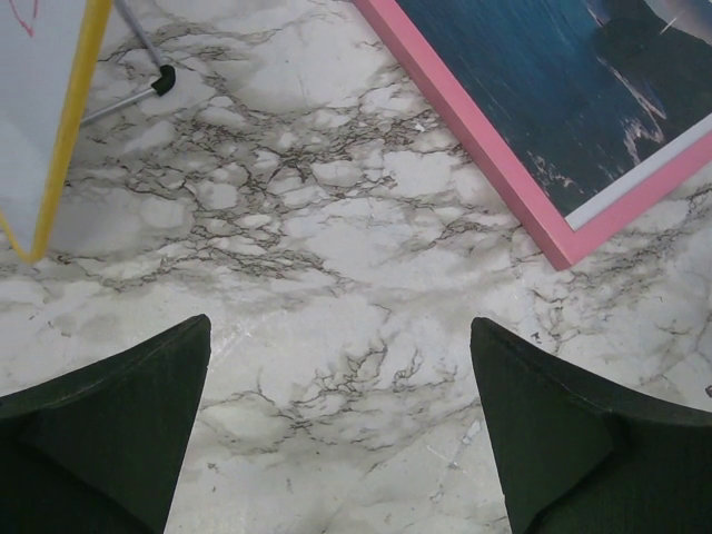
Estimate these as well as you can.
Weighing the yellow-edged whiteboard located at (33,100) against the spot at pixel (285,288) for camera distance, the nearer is the yellow-edged whiteboard located at (33,100).
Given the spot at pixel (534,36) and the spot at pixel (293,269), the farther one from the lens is the spot at pixel (534,36).
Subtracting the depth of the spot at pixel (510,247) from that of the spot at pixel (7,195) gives -9.4 cm.
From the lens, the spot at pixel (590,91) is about 38.7 cm away.
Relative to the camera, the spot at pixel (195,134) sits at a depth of 34.1 cm.
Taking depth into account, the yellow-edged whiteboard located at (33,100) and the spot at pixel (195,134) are 14.0 cm apart.
